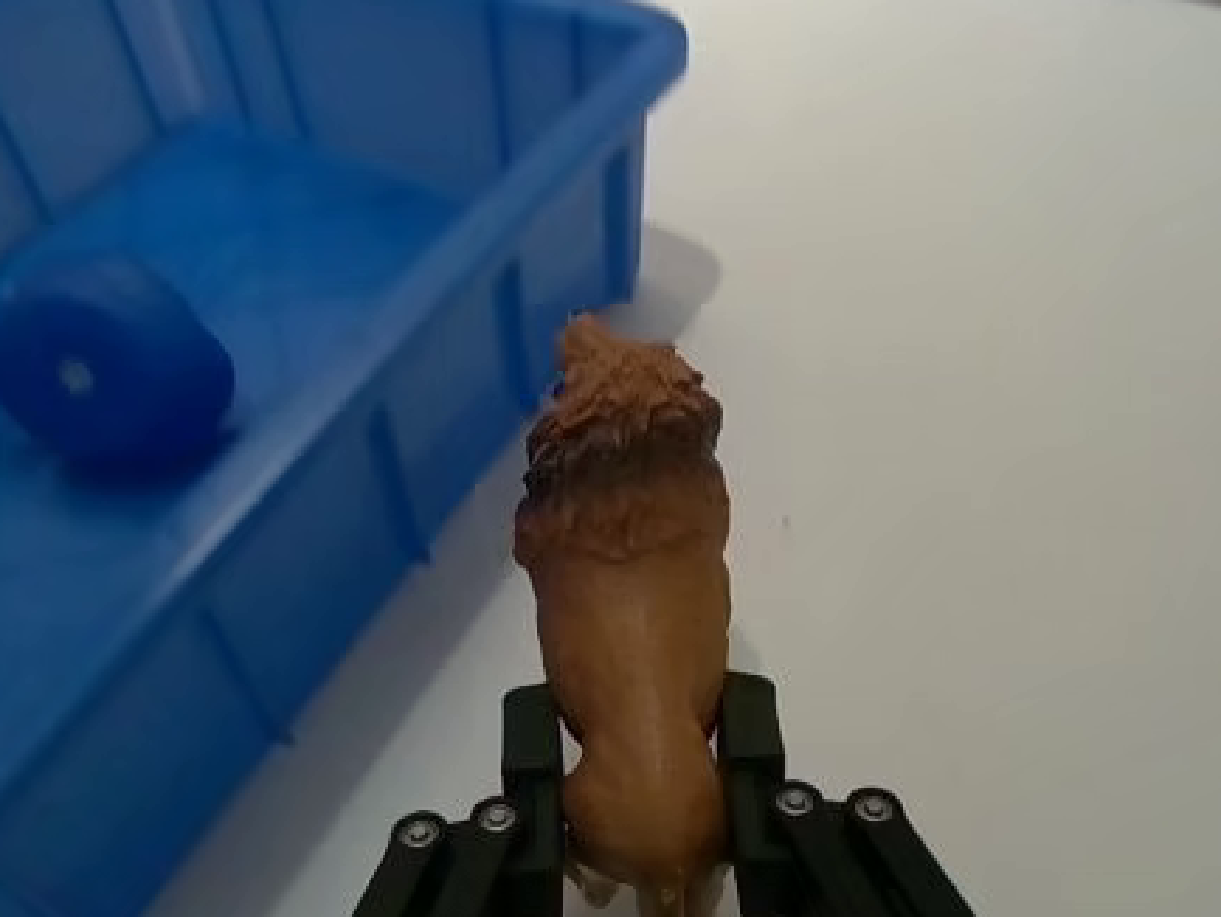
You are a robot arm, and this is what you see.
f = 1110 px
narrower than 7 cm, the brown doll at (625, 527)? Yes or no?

yes

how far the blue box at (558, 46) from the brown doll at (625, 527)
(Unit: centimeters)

15.0 cm

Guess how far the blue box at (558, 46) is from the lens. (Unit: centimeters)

Roughly 26.5 cm.

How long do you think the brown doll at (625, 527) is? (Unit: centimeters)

I'd say 8.0 cm.

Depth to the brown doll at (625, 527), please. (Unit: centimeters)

Its depth is about 16.1 cm.

